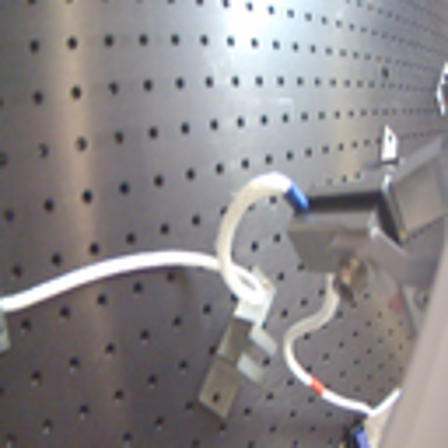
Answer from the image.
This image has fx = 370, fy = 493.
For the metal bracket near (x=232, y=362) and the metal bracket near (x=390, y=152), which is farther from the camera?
the metal bracket near (x=390, y=152)
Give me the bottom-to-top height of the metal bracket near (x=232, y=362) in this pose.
about 2.8 centimetres
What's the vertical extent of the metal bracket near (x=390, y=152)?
about 2.1 centimetres
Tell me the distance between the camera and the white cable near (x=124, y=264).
about 21.9 centimetres
